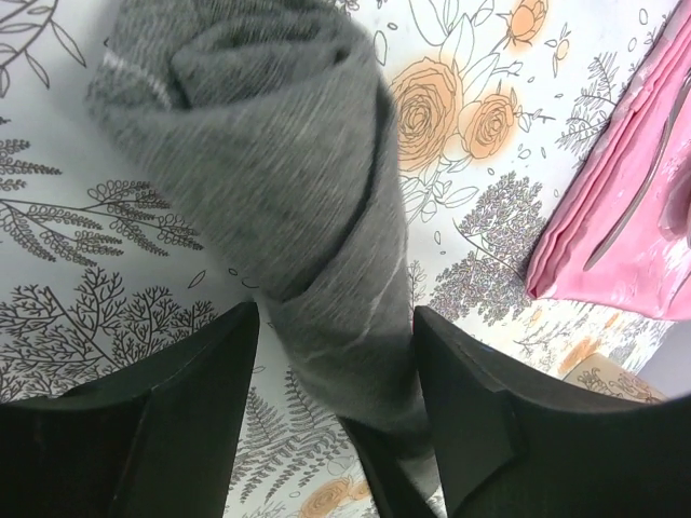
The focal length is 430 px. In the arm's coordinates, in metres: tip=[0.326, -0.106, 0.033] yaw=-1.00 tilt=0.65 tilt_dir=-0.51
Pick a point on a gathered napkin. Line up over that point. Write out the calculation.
Gathered napkin: at (641, 272)
Where the gripper would land: (307, 288)
Gap right in the picture ≈ 0.332 m
Gap up in the picture ≈ -0.114 m (measured parallel to the ground, though from here the point appears above the landing spot)
Picture right, in the arm's axes = (cos(yaw), sin(yaw)) = (cos(-1.00), sin(-1.00)) = (0.540, -0.841)
Picture up, in the arm's axes = (-sin(yaw), cos(yaw)) = (0.841, 0.540)
Move = gap right × picture right + gap up × picture up = 0.332 × (0.540, -0.841) + (-0.114) × (0.841, 0.540) = (0.083, -0.341) m
Target = tip + move = (0.326, -0.106) + (0.083, -0.341) = (0.409, -0.447) m
Distance to move = √(0.083² + (-0.341)²) = 0.351 m
Lined up already (within 0.02 m)? 0.351 ≥ 0.02, so no
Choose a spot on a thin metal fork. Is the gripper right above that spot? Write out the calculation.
Thin metal fork: at (622, 221)
Where the gripper would land: (307, 288)
Gap right in the picture ≈ 0.232 m
Gap up in the picture ≈ -0.034 m (measured parallel to the ground, though from here the point appears above the landing spot)
Picture right, in the arm's axes = (cos(yaw), sin(yaw)) = (cos(-1.00), sin(-1.00)) = (0.540, -0.841)
Picture up, in the arm's axes = (-sin(yaw), cos(yaw)) = (0.841, 0.540)
Move = gap right × picture right + gap up × picture up = 0.232 × (0.540, -0.841) + (-0.034) × (0.841, 0.540) = (0.097, -0.213) m
Target = tip + move = (0.326, -0.106) + (0.097, -0.213) = (0.423, -0.319) m
Distance to move = √(0.097² + (-0.213)²) = 0.234 m
Lined up (within 0.02 m)? 0.234 ≥ 0.02, so no
